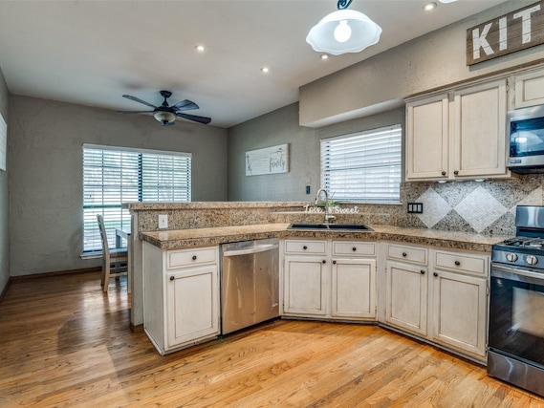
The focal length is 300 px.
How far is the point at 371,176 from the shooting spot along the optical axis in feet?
11.7

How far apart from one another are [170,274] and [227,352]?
753 millimetres

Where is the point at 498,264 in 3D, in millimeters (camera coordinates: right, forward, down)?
(1501, 1960, 399)

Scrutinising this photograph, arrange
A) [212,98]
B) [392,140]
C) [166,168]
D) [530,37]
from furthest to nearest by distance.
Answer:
1. [166,168]
2. [212,98]
3. [392,140]
4. [530,37]

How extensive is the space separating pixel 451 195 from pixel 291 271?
167cm

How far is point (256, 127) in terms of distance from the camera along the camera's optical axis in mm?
5511

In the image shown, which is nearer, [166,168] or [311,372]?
[311,372]

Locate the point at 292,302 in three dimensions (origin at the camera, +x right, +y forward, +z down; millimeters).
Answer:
(195, 2875, 948)

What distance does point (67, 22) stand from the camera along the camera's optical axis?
2538 millimetres

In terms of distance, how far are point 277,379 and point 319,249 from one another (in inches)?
46.5

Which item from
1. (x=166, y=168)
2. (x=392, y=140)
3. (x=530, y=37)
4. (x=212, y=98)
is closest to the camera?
(x=530, y=37)

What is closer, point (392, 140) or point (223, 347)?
point (223, 347)

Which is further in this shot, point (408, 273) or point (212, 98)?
point (212, 98)

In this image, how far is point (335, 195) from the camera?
13.2 feet

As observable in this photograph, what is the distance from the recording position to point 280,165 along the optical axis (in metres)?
4.90

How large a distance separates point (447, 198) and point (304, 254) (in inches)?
57.2

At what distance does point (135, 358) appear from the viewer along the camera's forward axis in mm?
2250

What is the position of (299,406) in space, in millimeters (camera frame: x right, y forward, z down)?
(161, 1728, 1173)

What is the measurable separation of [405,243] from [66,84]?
14.8ft

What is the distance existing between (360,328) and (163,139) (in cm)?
464

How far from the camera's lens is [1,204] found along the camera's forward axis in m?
3.62

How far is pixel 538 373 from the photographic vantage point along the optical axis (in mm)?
1797

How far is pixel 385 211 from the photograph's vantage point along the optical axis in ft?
10.8
